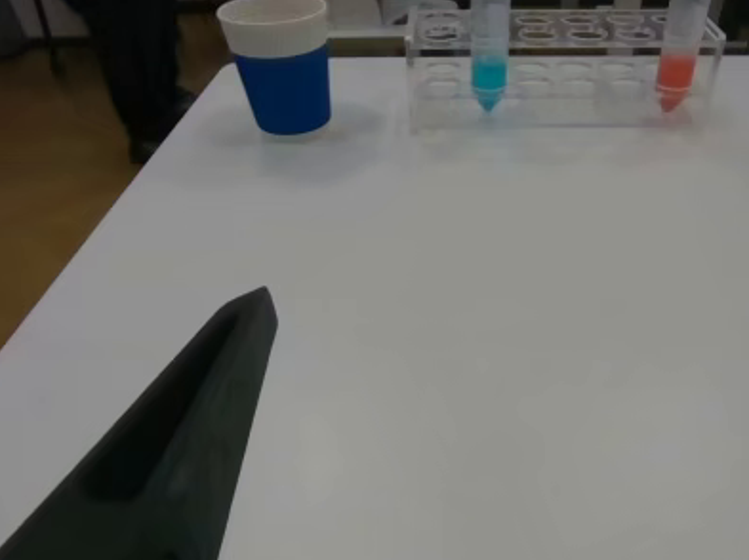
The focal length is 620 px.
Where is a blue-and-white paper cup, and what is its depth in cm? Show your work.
Pixel: (277, 29)
Opposite edges: (237, 66), (326, 63)
Apparent size = sqrt((326 - 237)**2 + (66 - 63)**2) = 89 px
True size ~ 6.4 cm
Distance = focal length * true size / apparent size = 620 * 6.4 / 89 = 44.6 cm
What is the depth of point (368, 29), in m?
1.980
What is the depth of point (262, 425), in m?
0.280
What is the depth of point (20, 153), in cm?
200.3
